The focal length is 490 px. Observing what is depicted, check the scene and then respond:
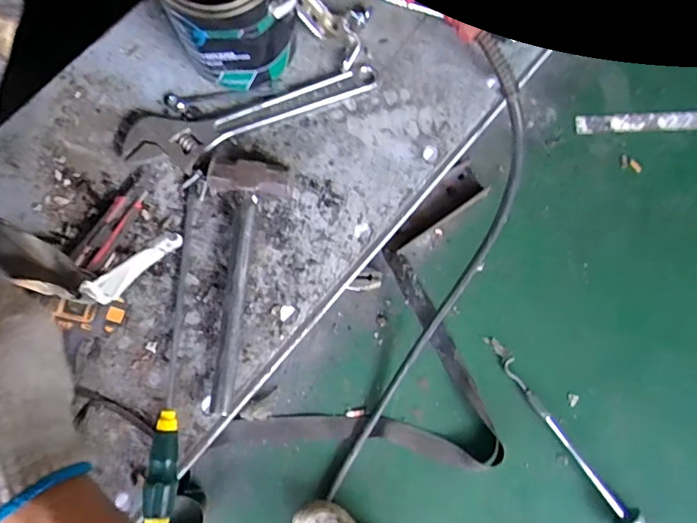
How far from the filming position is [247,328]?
0.634 meters

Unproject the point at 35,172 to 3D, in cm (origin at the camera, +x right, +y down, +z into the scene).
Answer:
(-42.7, -12.1, 68.4)

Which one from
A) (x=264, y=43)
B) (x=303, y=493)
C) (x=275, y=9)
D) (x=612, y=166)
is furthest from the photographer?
(x=612, y=166)

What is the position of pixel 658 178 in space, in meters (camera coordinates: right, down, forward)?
(0.867, -0.233, 1.347)

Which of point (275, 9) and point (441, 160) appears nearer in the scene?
point (275, 9)

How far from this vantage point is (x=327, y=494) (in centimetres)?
109.3

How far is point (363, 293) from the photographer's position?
119.9 cm

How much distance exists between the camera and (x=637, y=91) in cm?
144.7

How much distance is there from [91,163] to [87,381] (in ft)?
0.957

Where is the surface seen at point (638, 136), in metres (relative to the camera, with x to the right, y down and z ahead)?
(0.820, -0.352, 1.362)

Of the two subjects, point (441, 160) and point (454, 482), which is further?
point (454, 482)

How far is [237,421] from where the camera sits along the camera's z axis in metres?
1.110

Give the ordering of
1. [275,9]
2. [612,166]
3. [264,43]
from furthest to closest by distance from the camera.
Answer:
[612,166] > [264,43] > [275,9]

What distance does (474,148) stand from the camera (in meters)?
1.260

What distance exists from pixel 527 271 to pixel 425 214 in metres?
0.337

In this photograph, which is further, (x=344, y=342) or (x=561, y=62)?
(x=561, y=62)

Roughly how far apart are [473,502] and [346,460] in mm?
319

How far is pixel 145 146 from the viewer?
0.679 meters

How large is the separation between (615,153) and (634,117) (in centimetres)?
14.0

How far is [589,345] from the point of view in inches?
51.43

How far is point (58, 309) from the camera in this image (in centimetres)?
57.7

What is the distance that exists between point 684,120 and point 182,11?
144.9 cm

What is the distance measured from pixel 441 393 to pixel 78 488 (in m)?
1.006
